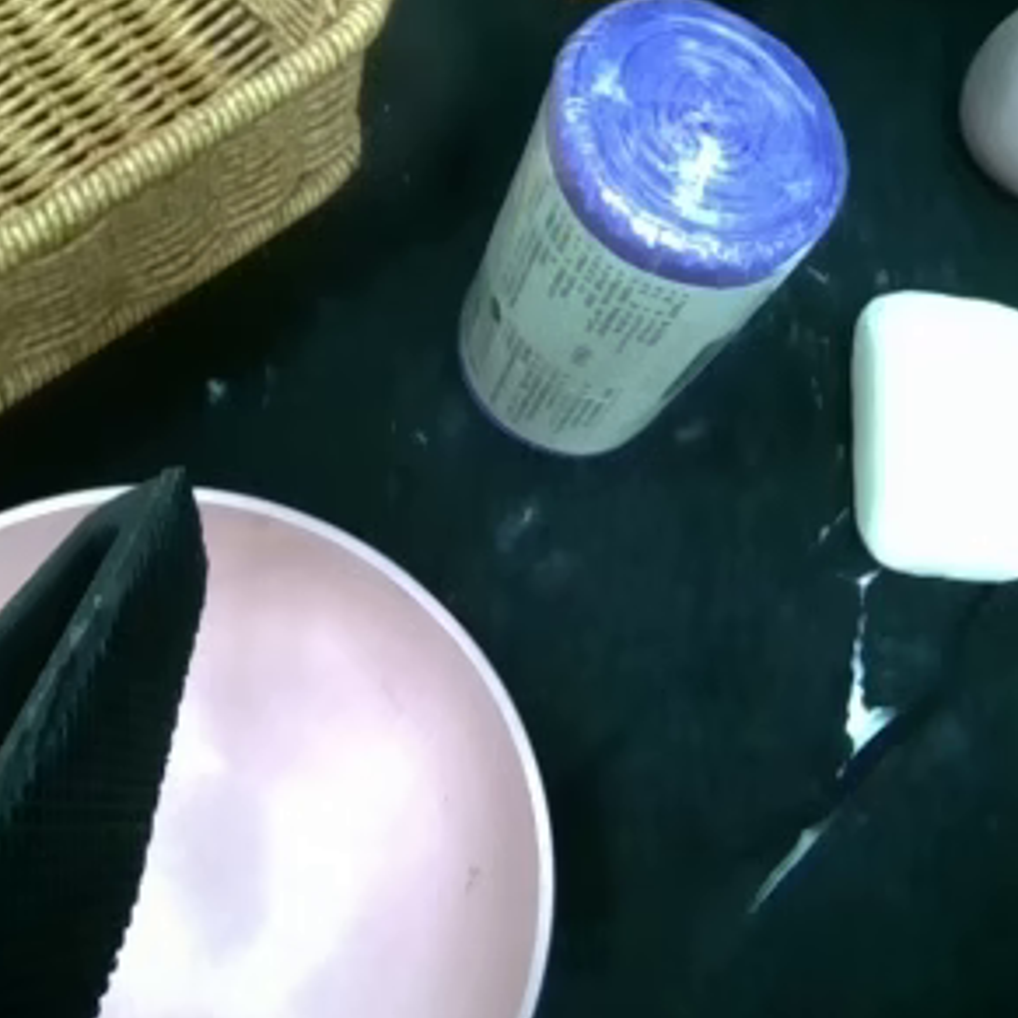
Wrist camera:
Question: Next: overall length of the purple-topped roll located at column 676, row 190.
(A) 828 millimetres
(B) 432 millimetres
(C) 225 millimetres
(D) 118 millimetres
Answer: D

